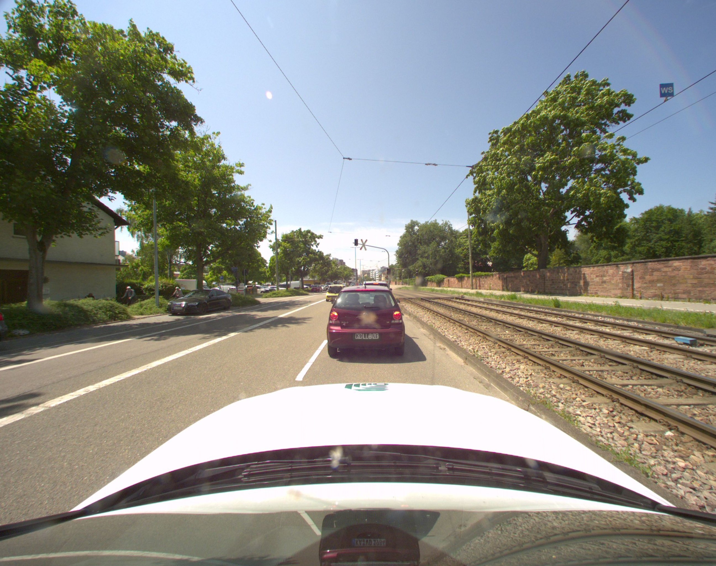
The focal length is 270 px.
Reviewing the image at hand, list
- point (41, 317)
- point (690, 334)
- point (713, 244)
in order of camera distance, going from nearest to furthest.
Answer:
point (690, 334)
point (41, 317)
point (713, 244)

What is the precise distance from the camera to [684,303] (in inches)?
458

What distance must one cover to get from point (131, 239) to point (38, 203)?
70.1 feet

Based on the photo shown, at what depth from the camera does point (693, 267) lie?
471 inches

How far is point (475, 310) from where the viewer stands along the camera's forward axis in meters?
13.8

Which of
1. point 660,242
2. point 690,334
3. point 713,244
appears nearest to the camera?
point 690,334

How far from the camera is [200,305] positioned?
51.3ft

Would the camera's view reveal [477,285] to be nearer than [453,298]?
No

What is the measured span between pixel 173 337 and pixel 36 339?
5104 millimetres

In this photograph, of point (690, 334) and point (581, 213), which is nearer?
point (690, 334)

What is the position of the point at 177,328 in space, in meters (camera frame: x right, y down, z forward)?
(-7.14, 1.77, 10.30)

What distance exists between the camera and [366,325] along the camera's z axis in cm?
529

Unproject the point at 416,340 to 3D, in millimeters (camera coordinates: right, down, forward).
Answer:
(1442, 1548, 7149)

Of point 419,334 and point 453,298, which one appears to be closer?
point 419,334

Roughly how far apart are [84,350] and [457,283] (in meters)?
43.8

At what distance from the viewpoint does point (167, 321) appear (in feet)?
42.9

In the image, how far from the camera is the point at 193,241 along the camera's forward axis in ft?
61.2

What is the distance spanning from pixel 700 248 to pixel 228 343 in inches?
3306

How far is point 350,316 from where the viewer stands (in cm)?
529

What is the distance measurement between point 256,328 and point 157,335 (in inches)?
118

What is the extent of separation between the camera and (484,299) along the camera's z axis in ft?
65.3

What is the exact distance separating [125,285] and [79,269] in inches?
128

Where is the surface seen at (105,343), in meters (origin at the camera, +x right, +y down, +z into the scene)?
(-7.53, 1.78, 7.85)
